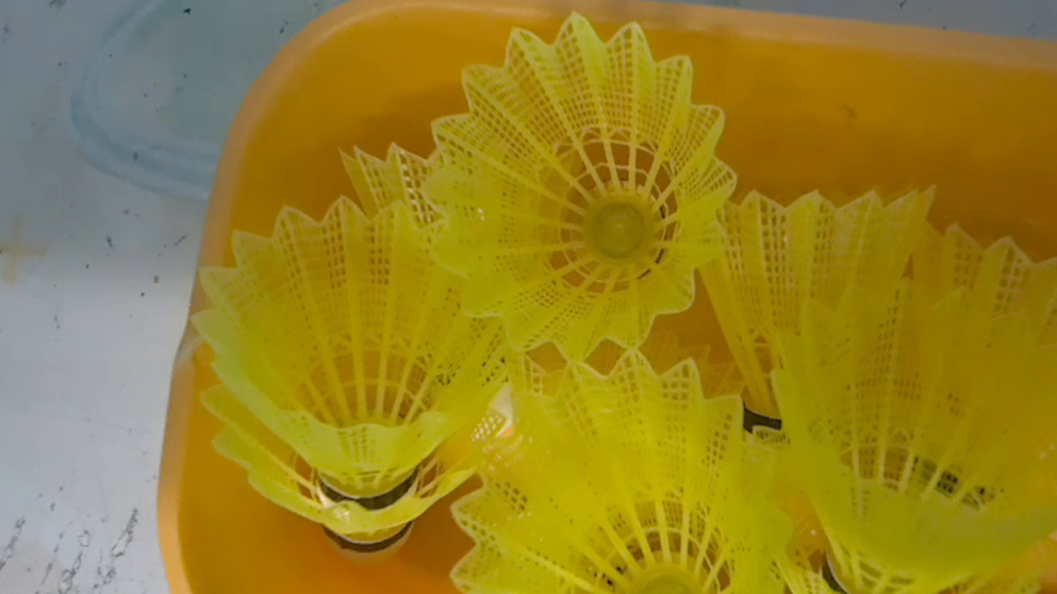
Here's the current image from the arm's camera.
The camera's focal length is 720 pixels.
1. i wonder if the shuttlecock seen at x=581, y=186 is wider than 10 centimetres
no
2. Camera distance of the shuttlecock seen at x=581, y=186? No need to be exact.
17 centimetres
